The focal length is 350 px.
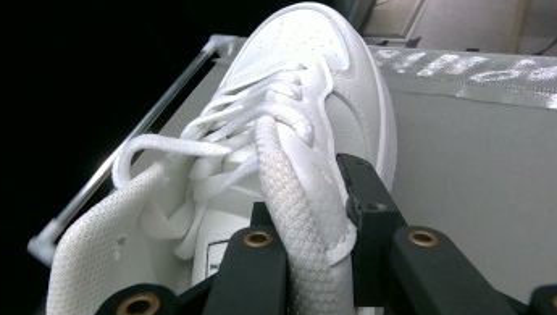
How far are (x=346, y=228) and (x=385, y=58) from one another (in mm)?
225

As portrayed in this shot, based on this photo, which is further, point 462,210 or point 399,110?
point 399,110

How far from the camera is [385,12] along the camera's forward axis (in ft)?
5.785

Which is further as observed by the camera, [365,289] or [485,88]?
[485,88]

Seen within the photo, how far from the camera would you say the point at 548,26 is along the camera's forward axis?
1.285 metres

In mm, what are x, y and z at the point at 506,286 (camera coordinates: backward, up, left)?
(-160, -61, -108)

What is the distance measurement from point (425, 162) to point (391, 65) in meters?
0.092

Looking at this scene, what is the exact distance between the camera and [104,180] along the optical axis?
12.66 inches

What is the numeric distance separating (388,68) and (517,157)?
0.114 m

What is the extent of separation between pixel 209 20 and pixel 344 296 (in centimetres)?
133.9

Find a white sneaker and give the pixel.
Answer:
[297,107]

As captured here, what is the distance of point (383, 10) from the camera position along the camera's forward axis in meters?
1.772

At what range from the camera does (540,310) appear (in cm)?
5.3

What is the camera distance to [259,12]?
1.209 m

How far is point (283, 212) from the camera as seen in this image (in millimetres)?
76

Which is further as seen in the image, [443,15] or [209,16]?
[443,15]

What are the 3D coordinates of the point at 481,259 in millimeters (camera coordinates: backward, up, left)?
(-171, -51, -102)

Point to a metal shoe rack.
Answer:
(129, 142)

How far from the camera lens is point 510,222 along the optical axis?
6.95 inches
